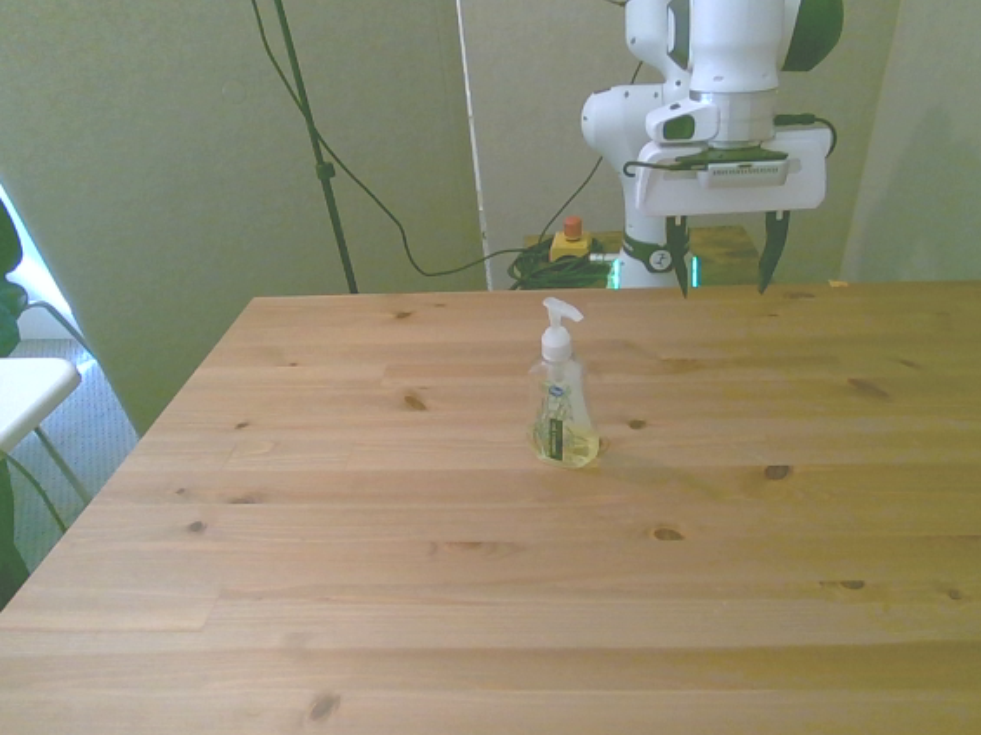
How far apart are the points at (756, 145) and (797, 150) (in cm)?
4.4
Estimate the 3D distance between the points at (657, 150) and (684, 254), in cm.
12.2
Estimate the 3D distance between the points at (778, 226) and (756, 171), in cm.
6.9
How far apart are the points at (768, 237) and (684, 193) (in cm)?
10.6
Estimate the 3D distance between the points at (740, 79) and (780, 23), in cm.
5.8
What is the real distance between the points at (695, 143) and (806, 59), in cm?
16.6
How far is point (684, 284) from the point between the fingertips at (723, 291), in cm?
4.9
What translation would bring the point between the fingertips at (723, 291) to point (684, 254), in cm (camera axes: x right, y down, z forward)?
-4.9, -3.7, -3.1
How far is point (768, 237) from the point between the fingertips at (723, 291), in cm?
7.9
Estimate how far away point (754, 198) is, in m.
0.709
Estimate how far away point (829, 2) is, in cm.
68.1
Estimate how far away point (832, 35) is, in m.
0.700
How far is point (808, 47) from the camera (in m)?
0.701
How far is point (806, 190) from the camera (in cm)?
70.4
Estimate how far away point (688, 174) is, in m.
0.702
